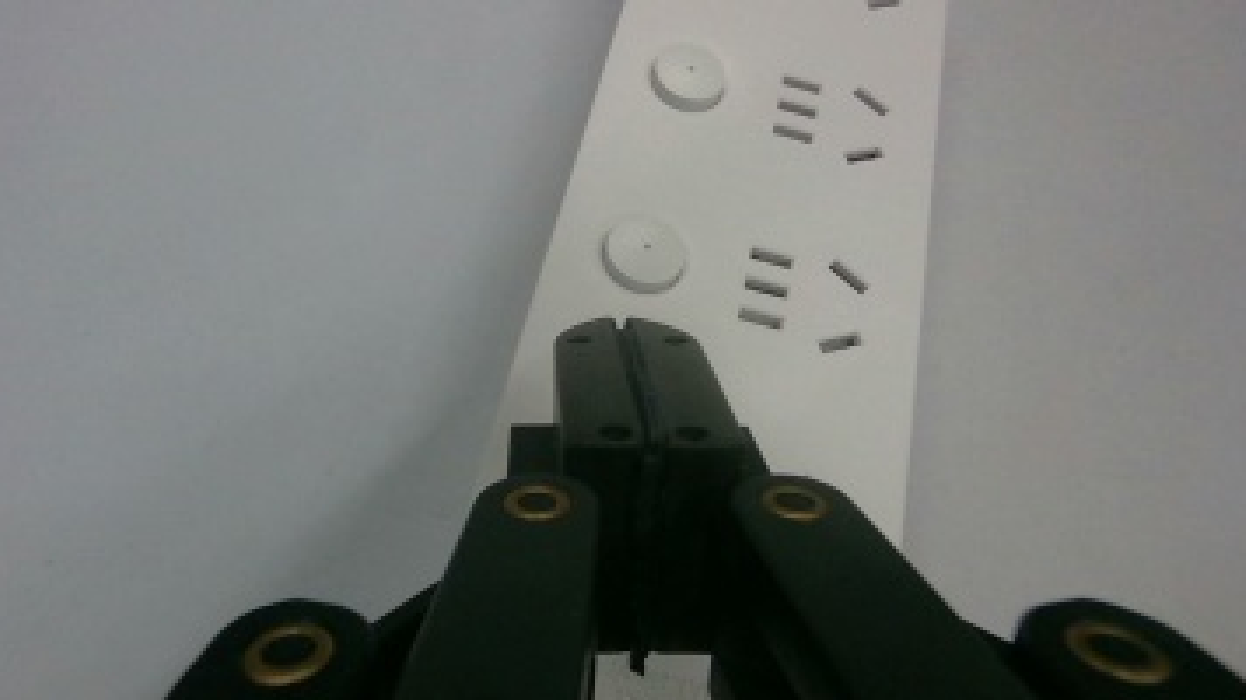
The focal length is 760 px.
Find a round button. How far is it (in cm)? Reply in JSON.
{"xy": [649, 257], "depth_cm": 13.8}
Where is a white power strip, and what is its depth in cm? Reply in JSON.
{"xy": [771, 264], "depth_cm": 14.1}
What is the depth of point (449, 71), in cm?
18.6
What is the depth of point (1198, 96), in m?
0.207
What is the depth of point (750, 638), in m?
0.074
